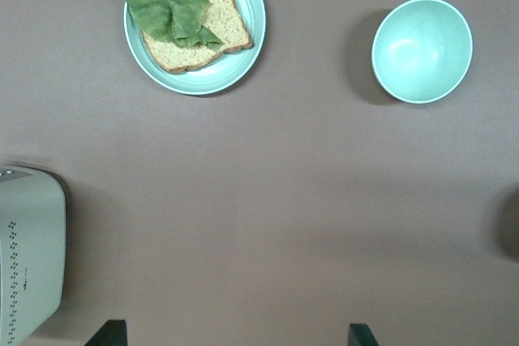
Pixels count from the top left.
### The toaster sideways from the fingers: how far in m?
Taken left-right from the claw, the toaster is located 0.299 m left.

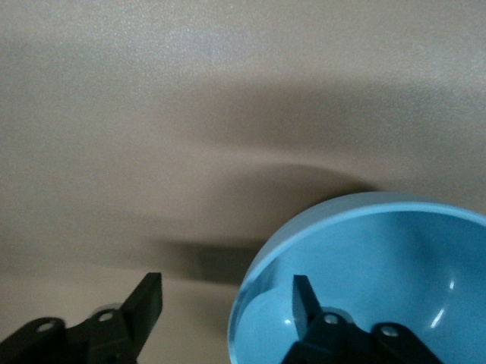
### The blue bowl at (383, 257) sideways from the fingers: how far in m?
Taken left-right from the claw, the blue bowl is located 0.090 m right.

